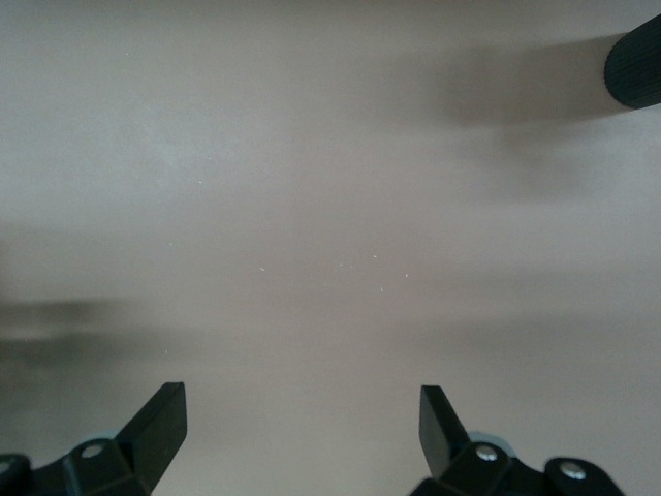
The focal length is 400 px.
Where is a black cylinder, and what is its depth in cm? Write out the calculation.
Position in the image: (632, 71)
Opposite edges: (632, 31), (632, 106)
Size in pixels = 106 - 31 = 75 px
True size ≈ 8.3 cm
Depth = focal length * true size / size in pixels = 400 * 8.3 / 75 = 44.3 cm
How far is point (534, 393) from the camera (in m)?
0.554
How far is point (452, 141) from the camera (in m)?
0.507
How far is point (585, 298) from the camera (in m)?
0.529
